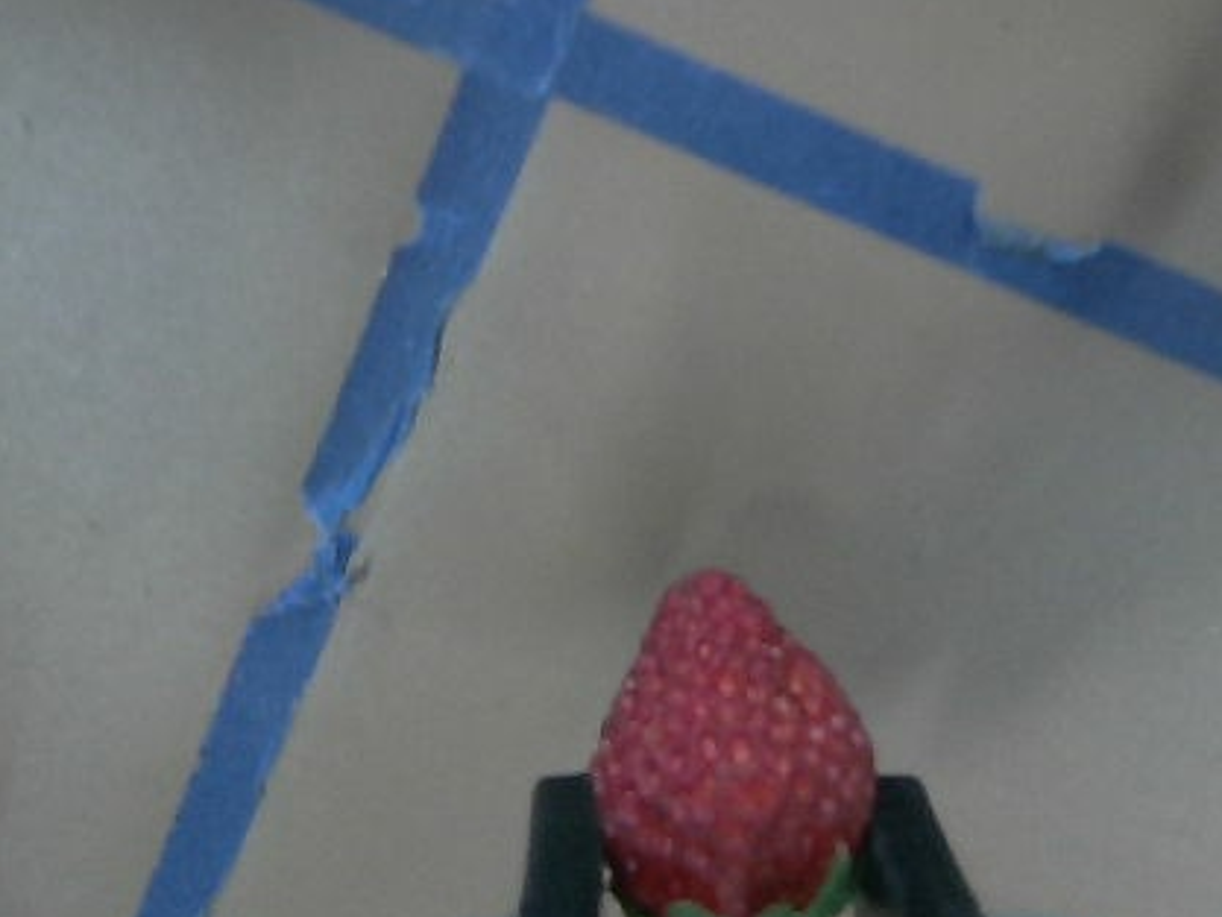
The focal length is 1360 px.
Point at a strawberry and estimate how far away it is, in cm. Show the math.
Position in the image: (734, 757)
Opposite edges: (600, 731), (873, 802)
Apparent size = sqrt((873 - 600)^2 + (802 - 731)^2) = 282 px
Physical size ≈ 2.8 cm
Distance from the camera = focal length * physical size / apparent size = 1360 * 2.8 / 282 = 13.5 cm
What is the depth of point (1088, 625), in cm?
17.5
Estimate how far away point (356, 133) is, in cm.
15.0
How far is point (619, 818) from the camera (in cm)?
13.3
